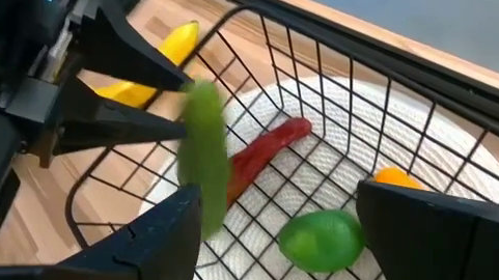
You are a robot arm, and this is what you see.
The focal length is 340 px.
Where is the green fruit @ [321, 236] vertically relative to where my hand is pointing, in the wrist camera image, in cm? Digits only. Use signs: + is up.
-10.6
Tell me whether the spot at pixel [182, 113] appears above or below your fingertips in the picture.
above
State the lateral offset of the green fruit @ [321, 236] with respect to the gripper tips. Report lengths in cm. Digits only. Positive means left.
-4.3
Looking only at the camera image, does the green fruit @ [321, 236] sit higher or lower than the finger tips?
lower
